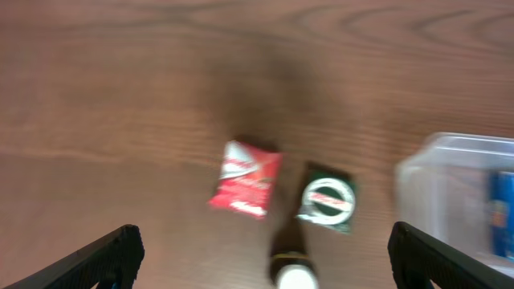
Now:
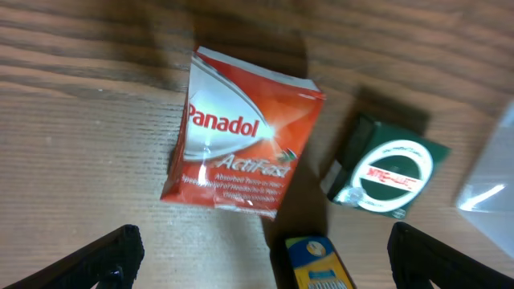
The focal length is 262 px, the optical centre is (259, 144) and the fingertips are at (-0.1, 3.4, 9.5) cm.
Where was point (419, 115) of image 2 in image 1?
[344, 174]
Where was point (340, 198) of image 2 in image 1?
[301, 212]
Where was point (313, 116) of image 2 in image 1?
[276, 162]
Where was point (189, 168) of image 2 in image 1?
[222, 182]
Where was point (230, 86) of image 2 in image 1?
[242, 149]
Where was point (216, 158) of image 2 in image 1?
[234, 177]
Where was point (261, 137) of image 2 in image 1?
[254, 169]
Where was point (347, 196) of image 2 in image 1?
[304, 211]
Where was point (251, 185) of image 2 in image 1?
[250, 192]
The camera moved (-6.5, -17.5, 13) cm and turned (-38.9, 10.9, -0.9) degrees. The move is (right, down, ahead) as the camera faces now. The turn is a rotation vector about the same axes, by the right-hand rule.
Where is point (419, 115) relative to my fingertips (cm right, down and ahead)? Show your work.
In image 1: (344, 174)
Lens distortion: small
With the camera's turn undone = (344, 174) rotated by (38.9, -10.9, 0.9) degrees = (300, -18)
Parallax in y = -18 − 115 = -133 px
Pixels from centre = -18 − 144 = -162 px
Depth = (focal length × move down − pixels from centre × move ahead) / parallax = (262 × (-17.5) − (-162) × 13) / (-133) = (-4585 − (-2106)) / (-133) = -2479 / (-133) = 18.6 cm
Right of the camera = (x − centre x) × depth / focal length = (419 − 259) × 18.6 / 262 = 11.4 cm
Down from the camera = (y − centre y) × depth / focal length = (115 − 144) × 18.6 / 262 = -2.1 cm
From the fingertips = (right, down, depth) − fingertips = (11.4, -2.1, 18.6) − (-0.1, 3.4, 9.5) = (11.5, -5.5, 9.1) cm
Between the fingers? no
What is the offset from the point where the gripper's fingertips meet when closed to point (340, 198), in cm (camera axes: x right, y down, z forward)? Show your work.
In image 1: (301, 212)
Lens distortion: small
With the camera's turn undone = (301, 212) rotated by (38.9, -10.9, 0.9) degrees = (250, 25)
Parallax in y = 25 − 198 = -173 px
Pixels from centre = 25 − 144 = -119 px
Depth = (focal length × move down − pixels from centre × move ahead) / parallax = (262 × (-17.5) − (-119) × 13) / (-173) = (-4585 − (-1547)) / (-173) = -3038 / (-173) = 17.6 cm
Right of the camera = (x − centre x) × depth / focal length = (340 − 259) × 17.6 / 262 = 5.4 cm
Down from the camera = (y − centre y) × depth / focal length = (198 − 144) × 17.6 / 262 = 3.6 cm
From the fingertips = (right, down, depth) − fingertips = (5.4, 3.6, 17.6) − (-0.1, 3.4, 9.5) = (5.5, 0.2, 8.1) cm
Between the fingers? no
